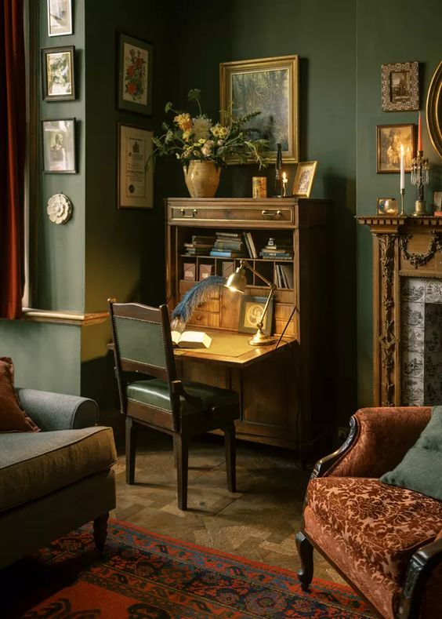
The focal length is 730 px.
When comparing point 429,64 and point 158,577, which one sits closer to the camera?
point 158,577

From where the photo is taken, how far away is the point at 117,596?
2.79 m

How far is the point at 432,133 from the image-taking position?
3859 millimetres

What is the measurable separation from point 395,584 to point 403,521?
209mm

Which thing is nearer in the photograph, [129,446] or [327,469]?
[327,469]

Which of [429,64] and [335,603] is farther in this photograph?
[429,64]

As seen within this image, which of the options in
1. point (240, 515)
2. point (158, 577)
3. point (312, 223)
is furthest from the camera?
point (312, 223)

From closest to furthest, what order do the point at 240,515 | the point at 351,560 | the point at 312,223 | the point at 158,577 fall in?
the point at 351,560
the point at 158,577
the point at 240,515
the point at 312,223

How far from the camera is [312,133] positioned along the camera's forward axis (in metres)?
4.44

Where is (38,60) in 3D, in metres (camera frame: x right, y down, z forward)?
(-1.08, -1.47, 4.32)

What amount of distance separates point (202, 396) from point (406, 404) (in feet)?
3.74

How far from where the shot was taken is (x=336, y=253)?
4418mm

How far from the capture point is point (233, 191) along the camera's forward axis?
15.7 feet

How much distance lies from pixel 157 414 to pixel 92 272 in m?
1.14

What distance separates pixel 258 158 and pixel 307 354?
47.3 inches

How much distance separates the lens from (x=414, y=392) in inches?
155

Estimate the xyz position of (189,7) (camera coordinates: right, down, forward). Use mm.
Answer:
(-209, -1990, 4809)

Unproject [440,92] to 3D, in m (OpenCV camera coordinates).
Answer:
(1.15, -1.14, 3.84)

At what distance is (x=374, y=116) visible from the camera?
4.01 m

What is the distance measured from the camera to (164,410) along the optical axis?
3604mm

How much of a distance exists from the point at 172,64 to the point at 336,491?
3340mm

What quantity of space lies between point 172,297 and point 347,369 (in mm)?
1177

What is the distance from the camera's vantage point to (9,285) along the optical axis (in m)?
4.32
